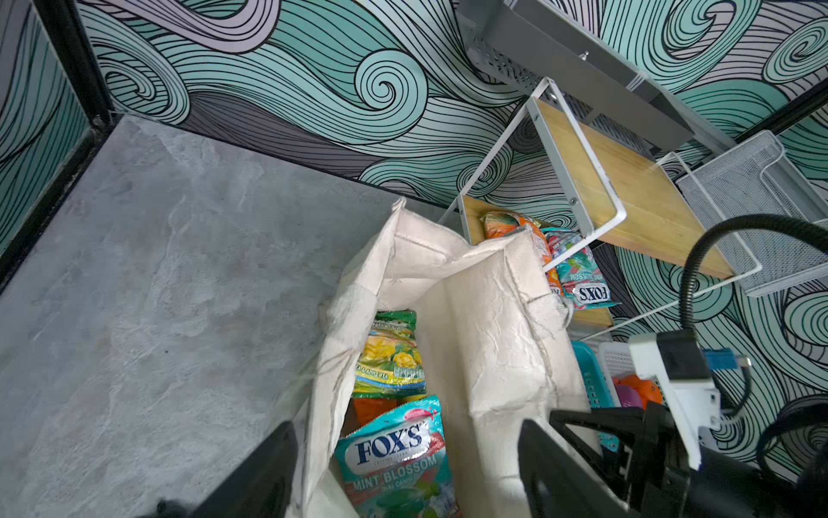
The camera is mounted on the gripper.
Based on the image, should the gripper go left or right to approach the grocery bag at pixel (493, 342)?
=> Right
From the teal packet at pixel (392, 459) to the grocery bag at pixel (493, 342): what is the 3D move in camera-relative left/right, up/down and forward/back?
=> 4.4 inches to the right, then 4.9 inches up, then 0.1 inches back
